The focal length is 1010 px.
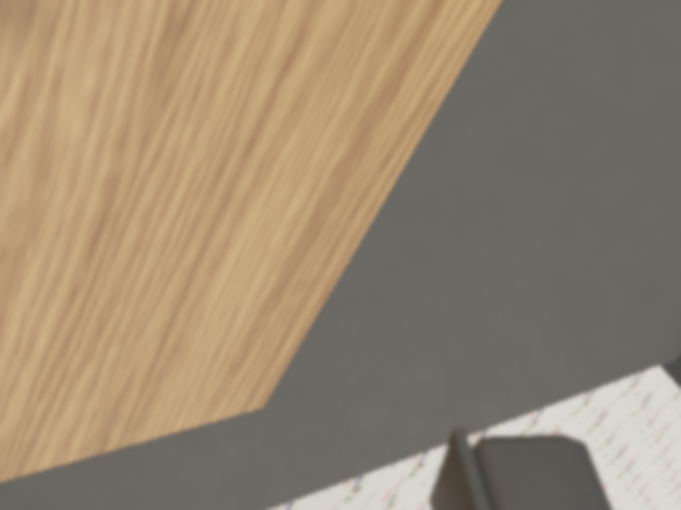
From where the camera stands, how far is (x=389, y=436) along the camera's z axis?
495 millimetres

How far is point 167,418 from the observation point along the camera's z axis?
355 mm

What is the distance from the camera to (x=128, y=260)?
0.269m

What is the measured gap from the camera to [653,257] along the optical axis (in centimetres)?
49.5

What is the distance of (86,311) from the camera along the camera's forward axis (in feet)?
0.908

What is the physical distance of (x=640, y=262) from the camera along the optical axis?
49.1cm
